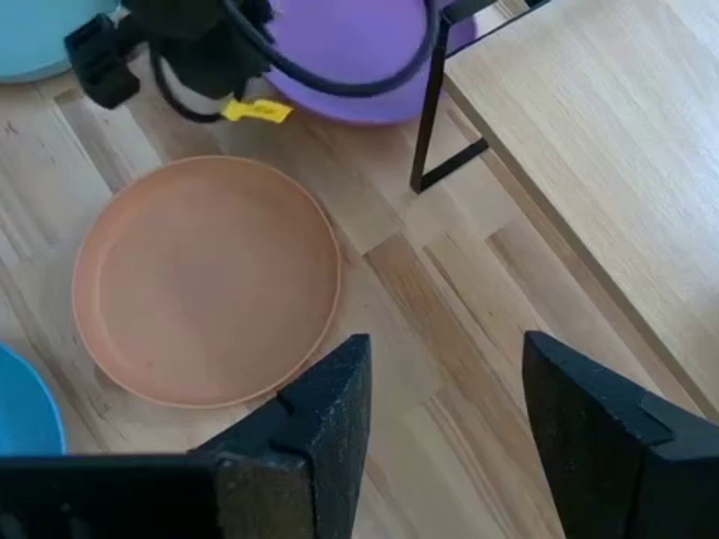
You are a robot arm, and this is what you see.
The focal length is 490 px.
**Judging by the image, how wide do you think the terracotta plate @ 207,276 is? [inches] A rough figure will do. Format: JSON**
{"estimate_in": 7}

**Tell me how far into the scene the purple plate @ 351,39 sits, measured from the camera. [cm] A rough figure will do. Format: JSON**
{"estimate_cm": 43}

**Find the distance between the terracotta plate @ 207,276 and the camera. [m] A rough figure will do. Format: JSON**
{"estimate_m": 0.37}

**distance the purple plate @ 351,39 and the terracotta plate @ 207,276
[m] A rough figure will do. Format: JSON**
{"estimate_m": 0.24}

